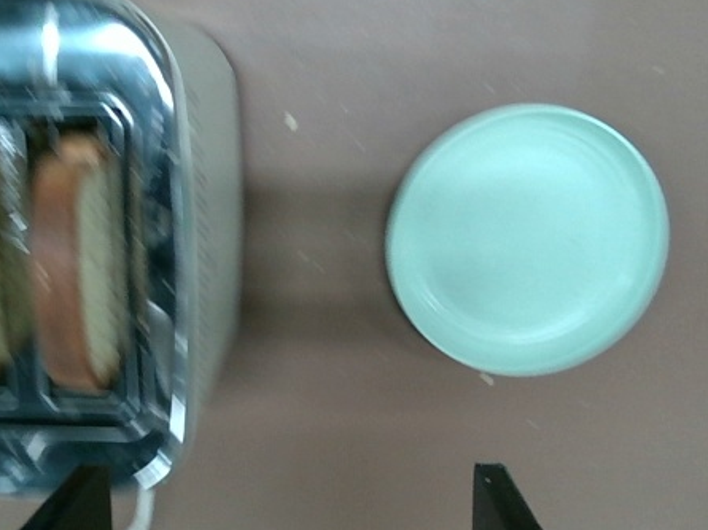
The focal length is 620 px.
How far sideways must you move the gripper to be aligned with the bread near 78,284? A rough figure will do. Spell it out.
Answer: Eighty-nine millimetres left
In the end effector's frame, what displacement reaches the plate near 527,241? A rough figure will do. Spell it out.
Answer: One hundred fifty-five millimetres right / thirty-eight millimetres up / three hundred one millimetres forward
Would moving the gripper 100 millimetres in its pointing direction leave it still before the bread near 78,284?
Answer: No
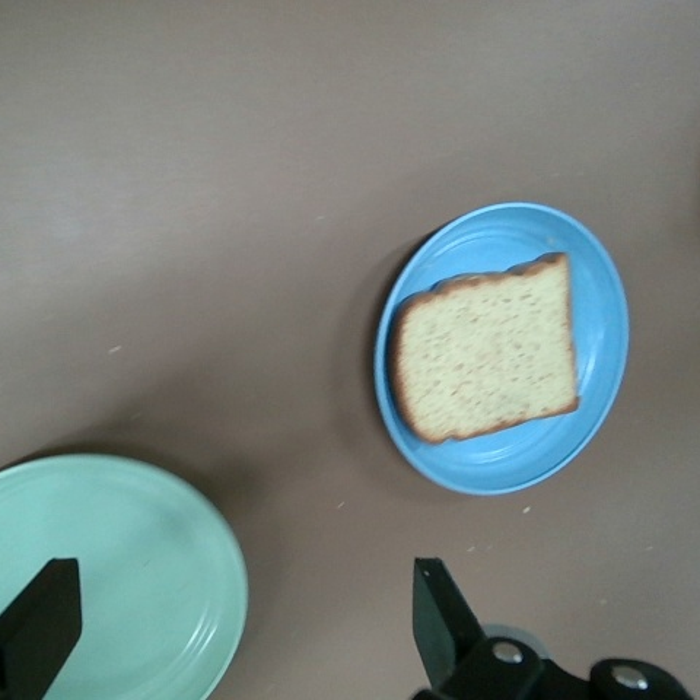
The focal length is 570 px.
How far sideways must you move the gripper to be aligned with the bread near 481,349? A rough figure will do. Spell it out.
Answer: One hundred forty-two millimetres right
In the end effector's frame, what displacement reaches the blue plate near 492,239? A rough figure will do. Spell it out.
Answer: One hundred fifty-three millimetres right / one hundred twenty-two millimetres up / two hundred thirty-seven millimetres forward
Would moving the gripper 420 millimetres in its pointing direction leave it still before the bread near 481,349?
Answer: No
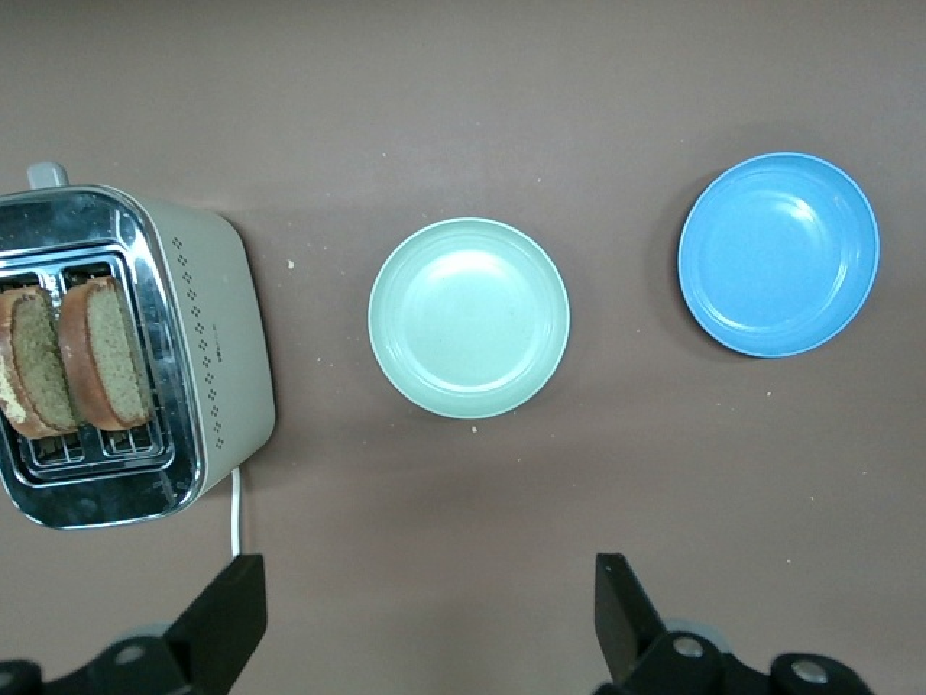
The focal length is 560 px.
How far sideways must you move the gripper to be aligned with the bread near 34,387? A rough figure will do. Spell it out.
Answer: Two hundred seventy-seven millimetres left
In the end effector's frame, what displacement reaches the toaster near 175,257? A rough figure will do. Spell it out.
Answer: Two hundred eight millimetres left / one hundred twelve millimetres up / two hundred sixty-one millimetres forward
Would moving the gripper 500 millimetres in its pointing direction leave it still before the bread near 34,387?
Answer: No
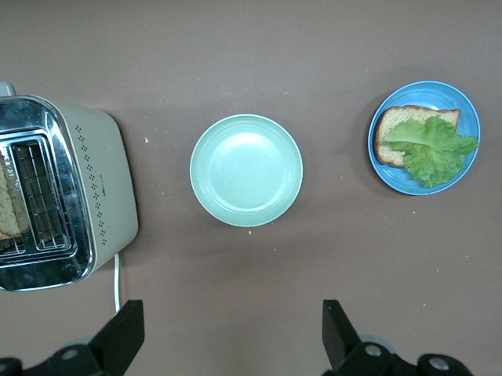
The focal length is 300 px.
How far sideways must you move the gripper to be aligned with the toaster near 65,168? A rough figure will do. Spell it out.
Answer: Two hundred twenty-three millimetres left
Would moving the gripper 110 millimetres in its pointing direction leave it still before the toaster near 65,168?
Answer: Yes
